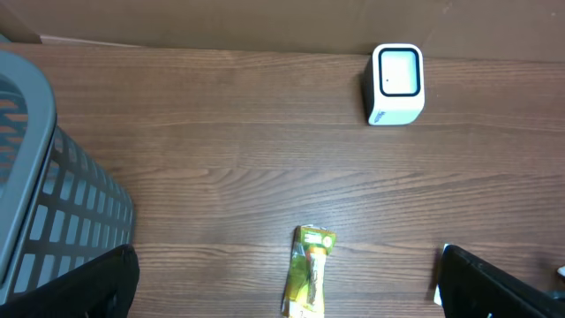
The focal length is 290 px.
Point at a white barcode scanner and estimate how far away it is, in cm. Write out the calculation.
Location: (393, 85)
Opposite edges: (393, 43), (393, 124)
Size in the image = 124 − 43 = 81 px
Actual size ≈ 14.0 cm
Distance = focal length × actual size / size in the image = 290 × 14.0 / 81 = 50.1 cm
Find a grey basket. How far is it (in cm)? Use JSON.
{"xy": [67, 215], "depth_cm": 25.9}
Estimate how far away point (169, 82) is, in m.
0.543
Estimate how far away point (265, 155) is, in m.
0.502
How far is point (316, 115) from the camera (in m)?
0.535
